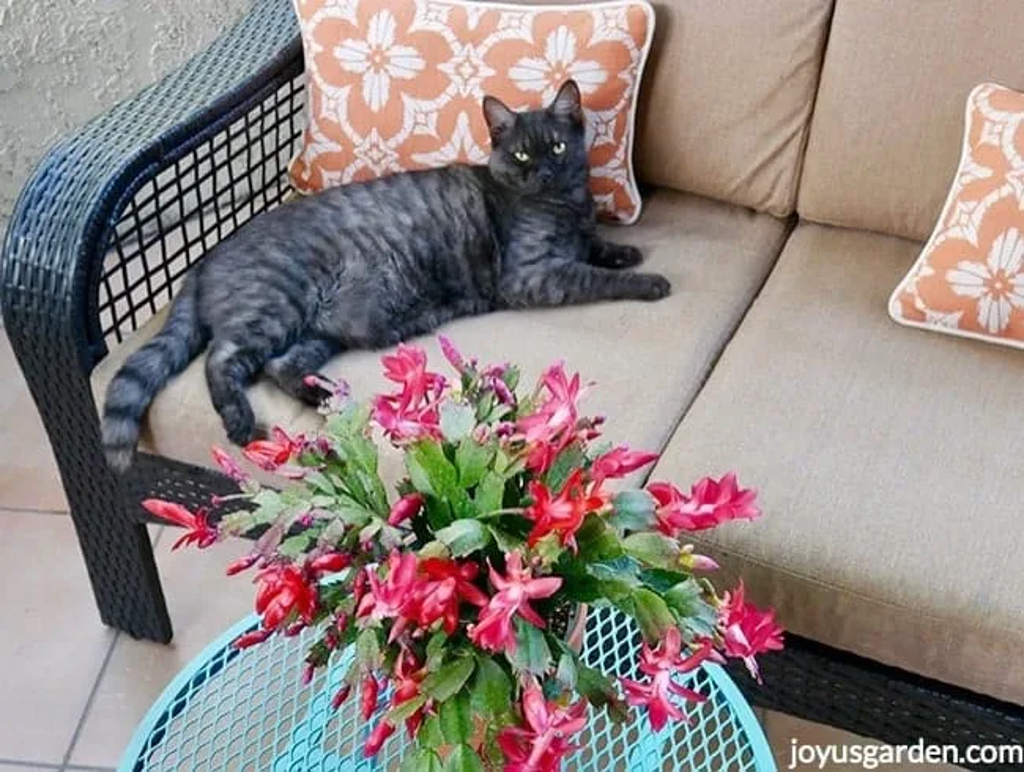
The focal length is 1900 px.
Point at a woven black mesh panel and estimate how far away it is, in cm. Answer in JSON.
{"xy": [196, 210], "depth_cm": 178.0}
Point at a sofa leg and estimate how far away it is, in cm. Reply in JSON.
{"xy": [101, 511], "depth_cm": 171.7}
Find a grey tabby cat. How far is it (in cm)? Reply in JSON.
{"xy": [386, 270], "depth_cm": 173.7}
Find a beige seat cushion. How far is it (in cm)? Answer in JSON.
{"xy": [585, 337], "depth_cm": 167.5}
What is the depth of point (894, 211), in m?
1.772
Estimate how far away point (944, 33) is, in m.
1.699
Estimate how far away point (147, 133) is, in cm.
166.9
